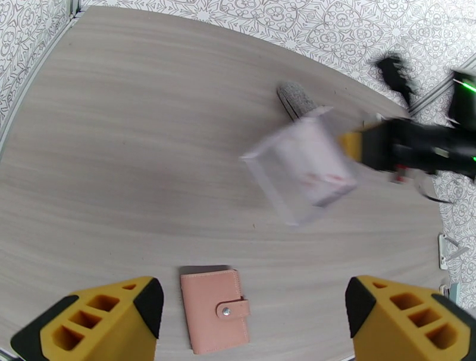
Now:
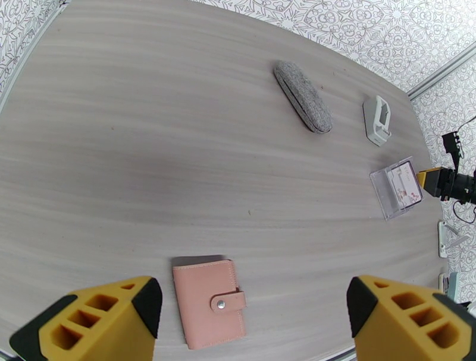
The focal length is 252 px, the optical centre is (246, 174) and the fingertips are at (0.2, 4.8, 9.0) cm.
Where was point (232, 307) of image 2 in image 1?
[236, 314]
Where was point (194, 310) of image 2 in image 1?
[200, 316]
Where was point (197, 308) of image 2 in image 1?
[202, 314]
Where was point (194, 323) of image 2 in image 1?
[199, 329]
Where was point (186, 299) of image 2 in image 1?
[192, 306]
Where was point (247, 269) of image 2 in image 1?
[251, 279]
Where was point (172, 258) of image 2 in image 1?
[180, 267]
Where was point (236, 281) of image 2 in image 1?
[241, 290]
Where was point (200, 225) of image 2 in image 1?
[207, 237]
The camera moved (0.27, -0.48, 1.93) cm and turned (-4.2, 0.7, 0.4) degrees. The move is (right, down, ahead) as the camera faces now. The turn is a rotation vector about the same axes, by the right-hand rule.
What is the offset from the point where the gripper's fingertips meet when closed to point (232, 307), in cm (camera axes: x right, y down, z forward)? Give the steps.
In image 1: (236, 314)
Lens distortion: too large to triangulate
Depth ≈ 26.4 cm
Right of the camera ≈ -1.7 cm
Down from the camera ≈ 15.7 cm
From the fingertips = (right, down, depth) - fingertips = (-1.7, 15.7, 26.4) - (0.2, 4.8, 9.0) = (-1.9, 10.9, 17.4) cm
Would the fingertips close on that exact spot? no
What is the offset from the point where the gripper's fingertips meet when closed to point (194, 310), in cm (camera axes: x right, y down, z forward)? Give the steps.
In image 1: (200, 316)
Lens distortion: too large to triangulate
Depth ≈ 24.5 cm
Right of the camera ≈ -5.9 cm
Down from the camera ≈ 15.3 cm
From the fingertips = (right, down, depth) - fingertips = (-5.9, 15.3, 24.5) - (0.2, 4.8, 9.0) = (-6.1, 10.5, 15.5) cm
Would the fingertips close on that exact spot? no
